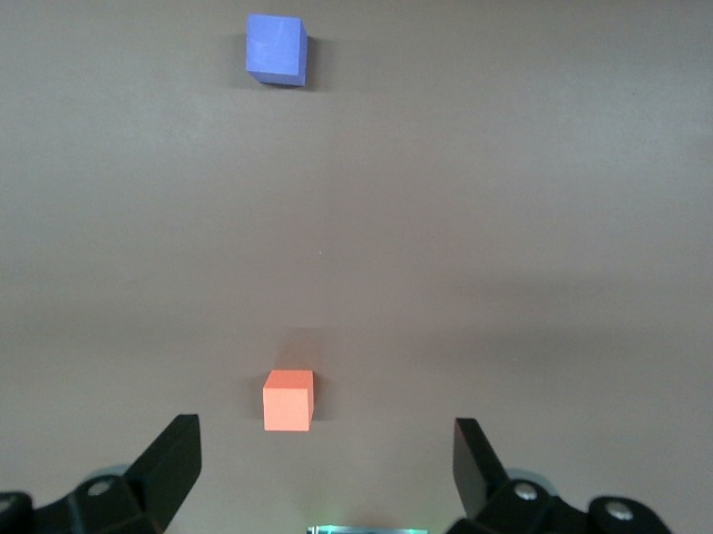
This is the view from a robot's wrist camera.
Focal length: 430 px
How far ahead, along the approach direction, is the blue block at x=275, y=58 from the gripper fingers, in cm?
~35.5 cm

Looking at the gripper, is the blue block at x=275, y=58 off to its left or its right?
Left

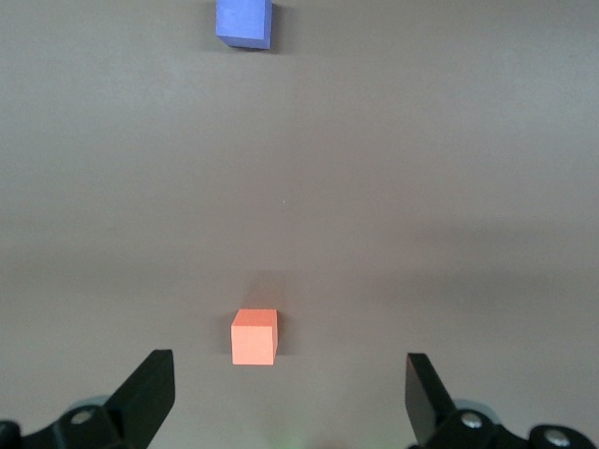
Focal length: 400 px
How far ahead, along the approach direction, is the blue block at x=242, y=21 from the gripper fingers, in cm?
~35.5 cm

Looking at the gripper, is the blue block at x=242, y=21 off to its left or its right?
Left

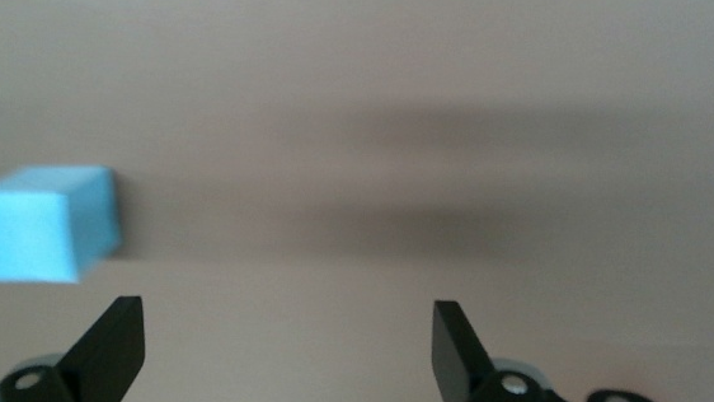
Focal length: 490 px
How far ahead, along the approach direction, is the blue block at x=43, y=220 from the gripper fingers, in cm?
~14.6 cm

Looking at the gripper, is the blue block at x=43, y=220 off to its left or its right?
Left

